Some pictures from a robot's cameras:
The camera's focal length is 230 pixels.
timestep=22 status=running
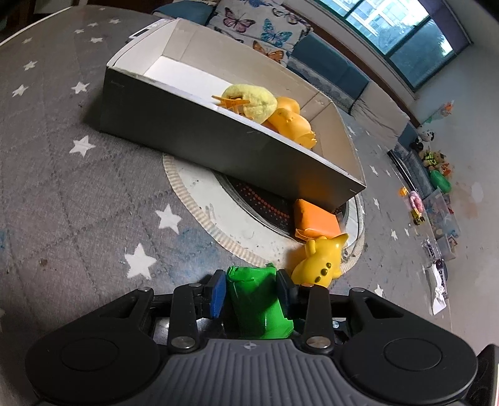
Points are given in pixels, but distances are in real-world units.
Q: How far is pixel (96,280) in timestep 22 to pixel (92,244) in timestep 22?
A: distance from pixel (96,280) in timestep 22 to pixel (92,244) in timestep 22 is roughly 26 mm
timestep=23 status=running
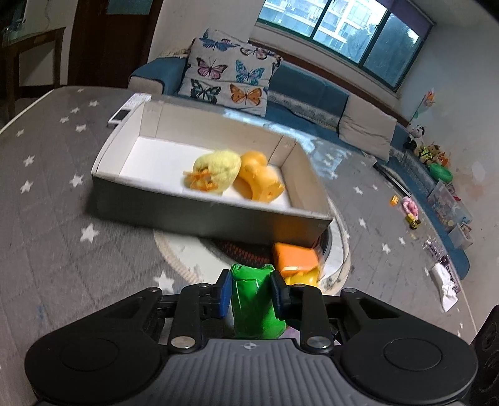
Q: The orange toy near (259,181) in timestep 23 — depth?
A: Along the camera's viewing axis, the orange toy near (259,181) in timestep 23 is 307 mm out.
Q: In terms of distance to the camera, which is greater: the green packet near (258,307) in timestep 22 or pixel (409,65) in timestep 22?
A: Of the pair the green packet near (258,307) in timestep 22 and pixel (409,65) in timestep 22, the one farther out is pixel (409,65) in timestep 22.
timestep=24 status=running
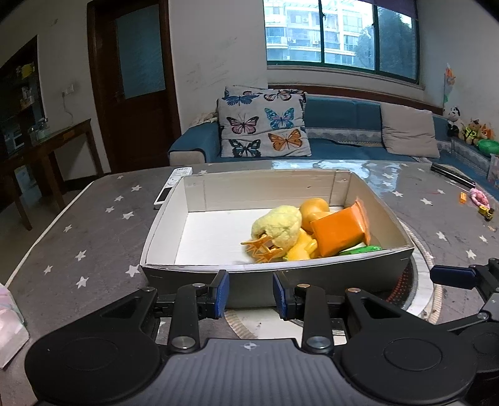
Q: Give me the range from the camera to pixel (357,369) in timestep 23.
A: The distance from the camera to pixel (357,369) in timestep 23 is 46 mm.
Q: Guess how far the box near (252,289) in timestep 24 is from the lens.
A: The box near (252,289) in timestep 24 sits 207 mm from the camera.
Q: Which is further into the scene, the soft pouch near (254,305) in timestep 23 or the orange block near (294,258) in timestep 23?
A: Of the soft pouch near (254,305) in timestep 23 and the orange block near (294,258) in timestep 23, the one with the larger depth is the orange block.
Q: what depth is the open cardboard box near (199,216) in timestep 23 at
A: The range from the camera to the open cardboard box near (199,216) in timestep 23 is 236 mm.
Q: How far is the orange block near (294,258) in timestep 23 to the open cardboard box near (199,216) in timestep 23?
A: The distance from the orange block near (294,258) in timestep 23 to the open cardboard box near (199,216) in timestep 23 is 123 mm.
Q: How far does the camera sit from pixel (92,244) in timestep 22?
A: The scene depth at pixel (92,244) in timestep 22 is 132 mm.
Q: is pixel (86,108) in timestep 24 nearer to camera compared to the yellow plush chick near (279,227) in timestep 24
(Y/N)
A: N
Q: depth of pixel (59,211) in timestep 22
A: Pixel (59,211) in timestep 22 lies at roughly 125 mm from the camera.
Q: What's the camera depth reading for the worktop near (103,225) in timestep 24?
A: From where the picture was taken, the worktop near (103,225) in timestep 24 is about 373 mm away.
